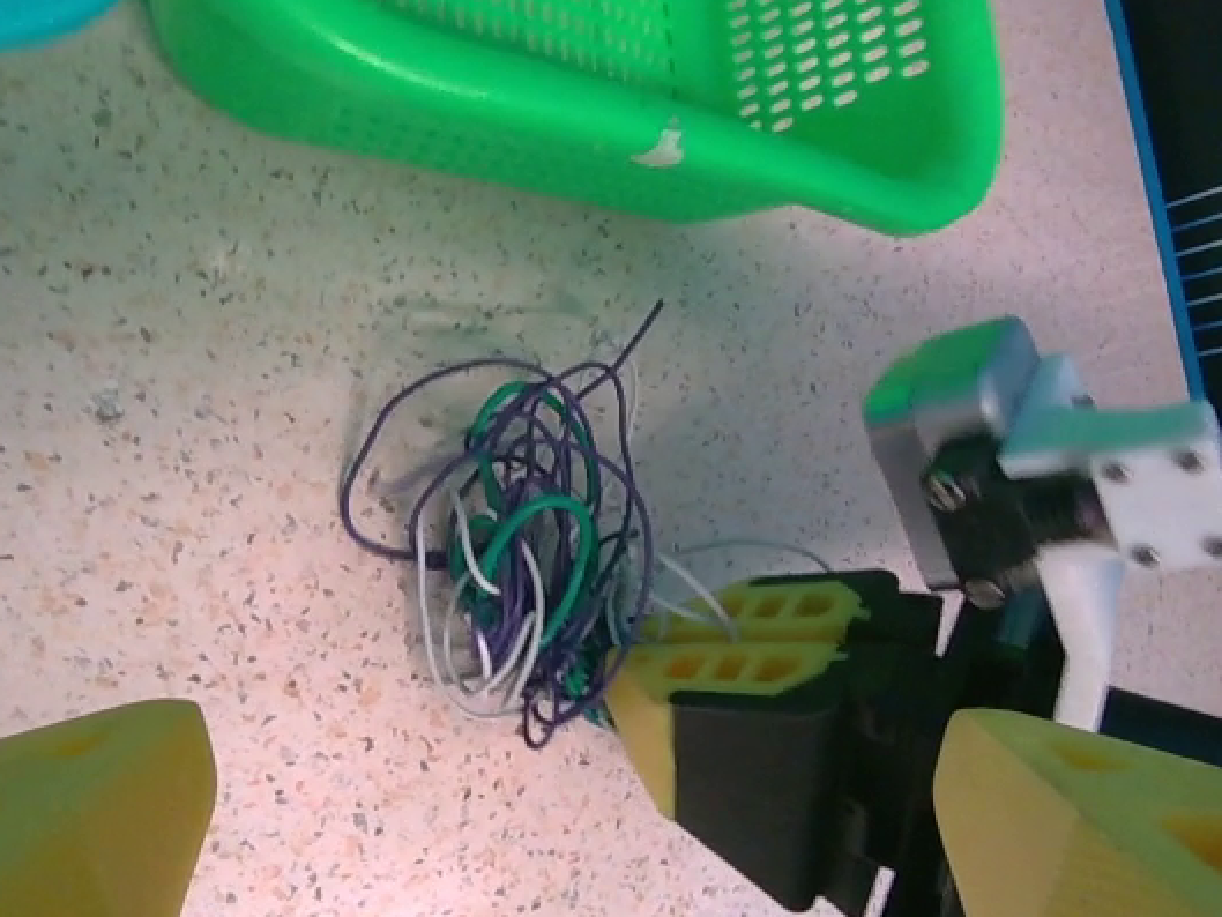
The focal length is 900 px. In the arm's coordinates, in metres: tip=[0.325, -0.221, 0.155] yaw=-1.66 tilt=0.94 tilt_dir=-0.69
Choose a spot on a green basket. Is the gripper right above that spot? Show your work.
Green basket: at (666, 42)
Going straight down, the gripper lands at: (195, 700)
Gap right in the image ≈ 0.142 m
Gap up in the image ≈ 0.233 m
Image right, in the arm's axes = (cos(yaw), sin(yaw)) = (cos(-1.66), sin(-1.66)) = (-0.089, -0.996)
Image up, in the arm's axes = (-sin(yaw), cos(yaw)) = (0.996, -0.089)
Move = gap right * image right + gap up * image up = 0.142 * (-0.089, -0.996) + 0.233 * (0.996, -0.089) = (0.219, -0.162) m
Target = tip + move = (0.325, -0.221) + (0.219, -0.162) = (0.544, -0.383) m
Length of the move = sqrt(0.219^2 + (-0.162)^2) = 0.272 m
Lined up (within 0.02 m)? 0.272 >= 0.02, so no
